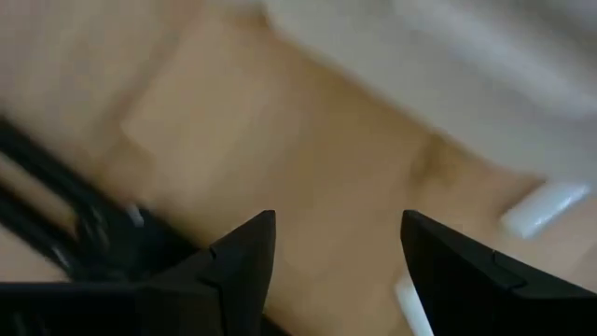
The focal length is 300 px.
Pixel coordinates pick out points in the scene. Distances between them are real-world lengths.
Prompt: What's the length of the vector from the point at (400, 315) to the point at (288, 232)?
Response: About 13.8 cm.

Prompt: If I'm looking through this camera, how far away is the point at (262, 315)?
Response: About 29.6 cm.

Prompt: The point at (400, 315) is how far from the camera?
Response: About 29.6 cm.

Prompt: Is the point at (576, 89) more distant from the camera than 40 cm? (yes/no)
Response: No.

